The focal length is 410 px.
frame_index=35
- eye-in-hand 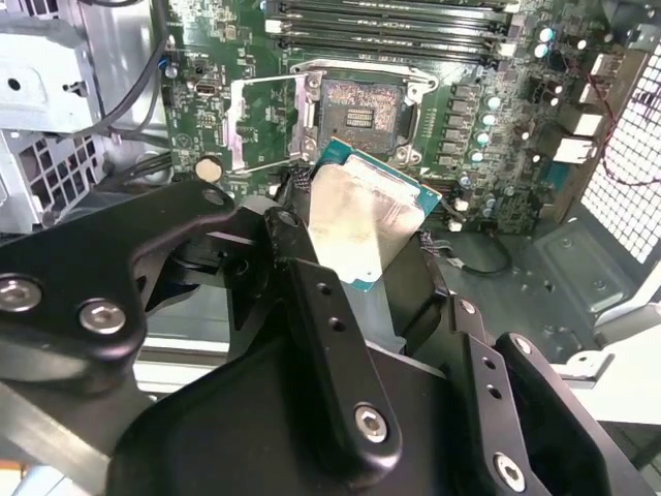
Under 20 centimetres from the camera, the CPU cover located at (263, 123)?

No

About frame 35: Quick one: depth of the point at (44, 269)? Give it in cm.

Around 6.3 centimetres

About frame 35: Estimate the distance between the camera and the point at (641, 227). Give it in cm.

Around 23.6 centimetres

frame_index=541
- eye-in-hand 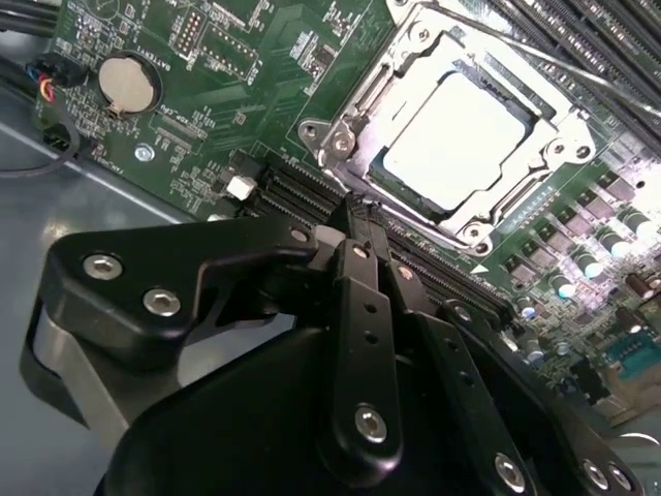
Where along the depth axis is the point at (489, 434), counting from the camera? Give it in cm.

Around 7.0 centimetres

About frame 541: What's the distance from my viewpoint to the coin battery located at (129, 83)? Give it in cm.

Around 14.9 centimetres

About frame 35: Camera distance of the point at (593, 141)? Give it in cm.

Around 27.7 centimetres

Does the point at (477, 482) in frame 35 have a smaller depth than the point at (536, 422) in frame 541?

Yes

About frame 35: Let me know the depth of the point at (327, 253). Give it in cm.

Around 15.5 centimetres

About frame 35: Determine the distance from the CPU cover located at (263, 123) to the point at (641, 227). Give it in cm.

Around 25.3 centimetres

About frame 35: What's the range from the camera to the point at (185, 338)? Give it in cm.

Around 22.5 centimetres

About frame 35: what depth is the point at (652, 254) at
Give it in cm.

Around 22.7 centimetres

